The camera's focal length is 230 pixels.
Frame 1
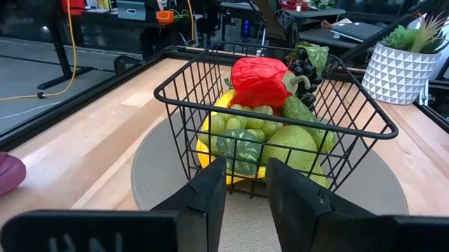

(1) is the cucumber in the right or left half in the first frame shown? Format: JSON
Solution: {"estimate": "right"}
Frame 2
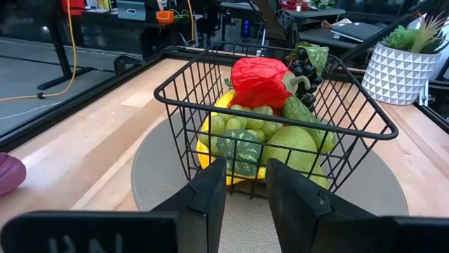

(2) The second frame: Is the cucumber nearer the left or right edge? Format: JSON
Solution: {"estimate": "right"}
